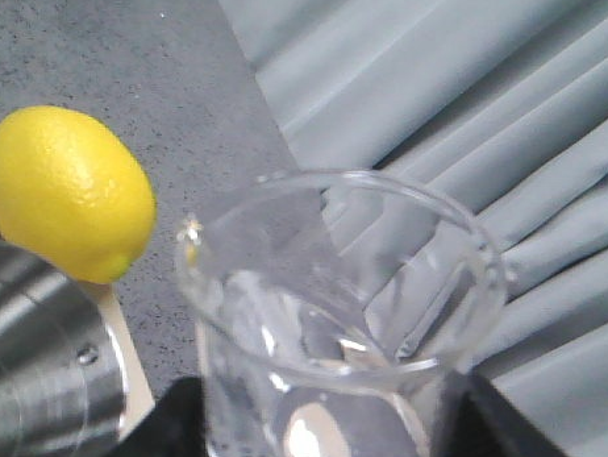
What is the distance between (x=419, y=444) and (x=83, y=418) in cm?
6.6

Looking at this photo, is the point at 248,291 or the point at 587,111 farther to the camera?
the point at 587,111

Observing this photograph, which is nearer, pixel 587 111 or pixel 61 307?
pixel 61 307

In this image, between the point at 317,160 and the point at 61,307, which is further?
the point at 317,160

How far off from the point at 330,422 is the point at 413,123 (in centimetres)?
56.9

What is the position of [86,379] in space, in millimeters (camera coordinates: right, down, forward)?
(-43, 30, 130)

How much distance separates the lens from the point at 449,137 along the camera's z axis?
0.598 metres

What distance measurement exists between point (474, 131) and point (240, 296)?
507 millimetres

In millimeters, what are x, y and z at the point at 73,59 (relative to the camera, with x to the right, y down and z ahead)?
(-162, -118, 469)

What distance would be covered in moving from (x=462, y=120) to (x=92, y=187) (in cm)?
43.3

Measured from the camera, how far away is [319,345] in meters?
0.131

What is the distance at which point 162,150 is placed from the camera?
494 millimetres

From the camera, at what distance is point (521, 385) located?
52.4 centimetres

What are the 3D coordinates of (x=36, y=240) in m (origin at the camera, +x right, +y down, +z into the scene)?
(-0.109, 0.005, 0.271)

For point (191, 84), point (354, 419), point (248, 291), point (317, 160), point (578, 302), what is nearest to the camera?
point (354, 419)

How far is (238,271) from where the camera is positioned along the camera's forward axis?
11.3cm

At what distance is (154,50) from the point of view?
58.0cm

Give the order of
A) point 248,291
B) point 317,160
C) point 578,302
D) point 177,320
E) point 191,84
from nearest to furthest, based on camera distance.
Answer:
1. point 248,291
2. point 177,320
3. point 578,302
4. point 191,84
5. point 317,160

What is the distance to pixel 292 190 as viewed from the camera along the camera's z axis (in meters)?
0.117

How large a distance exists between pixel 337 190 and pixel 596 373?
0.460m

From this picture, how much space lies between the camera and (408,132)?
0.645 m

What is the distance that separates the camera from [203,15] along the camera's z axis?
0.723 m

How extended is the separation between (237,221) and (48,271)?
4.2cm
